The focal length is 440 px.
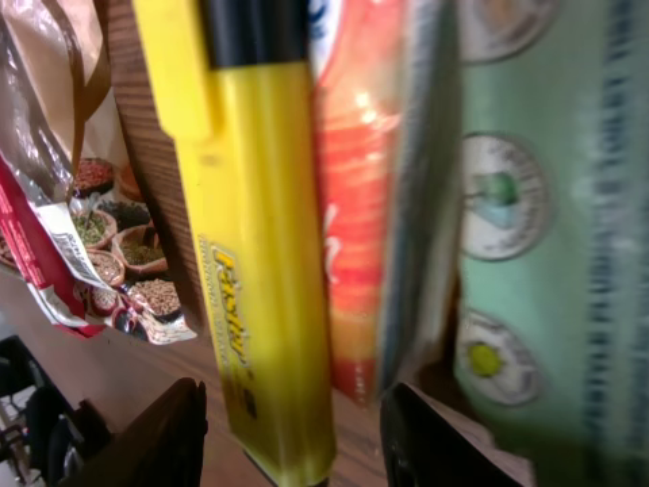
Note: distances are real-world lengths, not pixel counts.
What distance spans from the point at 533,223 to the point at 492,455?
0.069 m

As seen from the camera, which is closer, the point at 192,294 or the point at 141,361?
the point at 192,294

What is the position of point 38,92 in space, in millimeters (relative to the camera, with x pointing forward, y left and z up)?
(138, 95, 50)

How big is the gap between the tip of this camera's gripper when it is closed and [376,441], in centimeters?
3.7

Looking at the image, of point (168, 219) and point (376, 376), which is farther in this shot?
point (168, 219)

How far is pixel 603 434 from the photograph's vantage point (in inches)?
1.87

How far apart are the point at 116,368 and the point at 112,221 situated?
0.564 ft

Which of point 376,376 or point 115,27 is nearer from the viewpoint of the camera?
point 376,376

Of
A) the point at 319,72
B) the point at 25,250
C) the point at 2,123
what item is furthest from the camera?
the point at 25,250

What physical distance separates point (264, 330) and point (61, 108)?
12.8cm

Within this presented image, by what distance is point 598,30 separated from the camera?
0.130 feet

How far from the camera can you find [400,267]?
0.203 feet

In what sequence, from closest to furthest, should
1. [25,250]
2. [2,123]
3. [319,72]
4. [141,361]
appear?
[319,72] < [2,123] < [25,250] < [141,361]

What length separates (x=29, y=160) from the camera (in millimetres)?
142

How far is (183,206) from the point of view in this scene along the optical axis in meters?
0.149

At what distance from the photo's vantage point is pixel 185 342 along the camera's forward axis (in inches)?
7.35

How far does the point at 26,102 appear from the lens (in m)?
0.136

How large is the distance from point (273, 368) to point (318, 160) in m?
0.032

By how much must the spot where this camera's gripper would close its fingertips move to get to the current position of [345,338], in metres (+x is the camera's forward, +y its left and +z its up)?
(-0.027, -0.010, 0.020)

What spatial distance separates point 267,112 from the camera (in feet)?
0.169

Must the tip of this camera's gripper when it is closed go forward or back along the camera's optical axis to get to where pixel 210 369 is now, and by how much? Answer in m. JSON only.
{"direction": "forward", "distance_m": 0.083}

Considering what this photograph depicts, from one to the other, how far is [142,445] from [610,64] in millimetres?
73

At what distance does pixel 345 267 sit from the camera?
0.062 metres

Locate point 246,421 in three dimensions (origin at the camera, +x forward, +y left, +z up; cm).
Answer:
(7.9, 1.4, -3.2)

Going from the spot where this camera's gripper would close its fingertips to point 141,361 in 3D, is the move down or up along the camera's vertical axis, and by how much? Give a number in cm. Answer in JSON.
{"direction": "down", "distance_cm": 3.2}

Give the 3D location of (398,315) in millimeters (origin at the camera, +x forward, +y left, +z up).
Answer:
(66, -11, -11)
